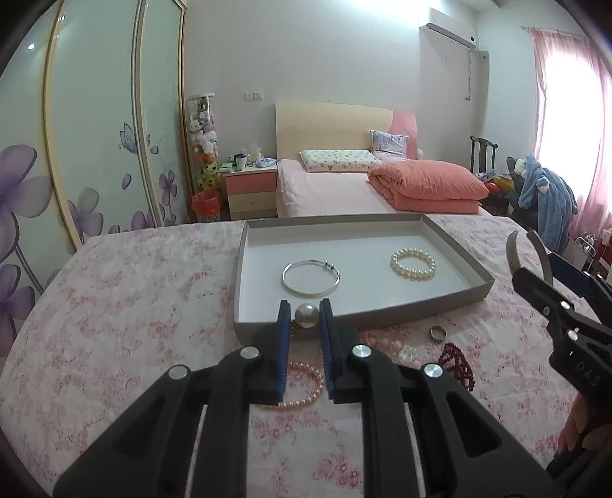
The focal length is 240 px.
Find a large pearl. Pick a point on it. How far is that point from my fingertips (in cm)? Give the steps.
Where the fingertips would meet: at (304, 311), depth ≈ 13.1 cm
Large pearl: at (306, 313), depth ≈ 12.2 cm
Ahead = object depth - fingertip depth = 12.2 - 13.1 = -0.9 cm
Right of the fingertips ≈ 0.1 cm
Down from the fingertips ≈ -0.1 cm
Straight-line distance = sqrt(ahead^2 + right^2 + down^2) = sqrt((-0.9)^2 + 0.1^2 + (-0.1)^2) = 0.9 cm
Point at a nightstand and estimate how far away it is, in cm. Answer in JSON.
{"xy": [251, 187], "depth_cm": 192.0}
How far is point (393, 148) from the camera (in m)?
2.040
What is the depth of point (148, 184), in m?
1.251
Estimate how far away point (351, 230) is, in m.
0.393
